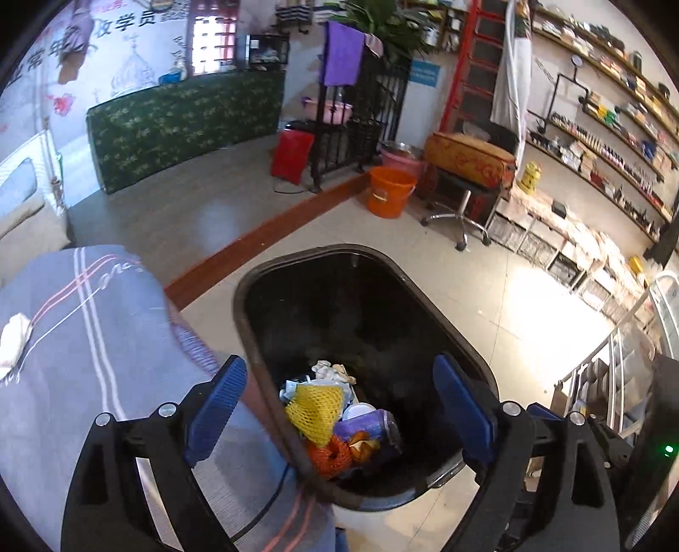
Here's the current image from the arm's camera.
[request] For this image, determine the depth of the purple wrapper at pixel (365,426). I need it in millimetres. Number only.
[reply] 376
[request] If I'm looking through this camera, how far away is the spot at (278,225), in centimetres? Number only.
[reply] 123
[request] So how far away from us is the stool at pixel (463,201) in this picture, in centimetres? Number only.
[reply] 144
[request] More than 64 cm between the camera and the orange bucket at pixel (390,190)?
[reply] yes
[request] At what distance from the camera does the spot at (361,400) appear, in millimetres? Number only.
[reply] 480
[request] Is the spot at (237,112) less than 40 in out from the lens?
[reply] no
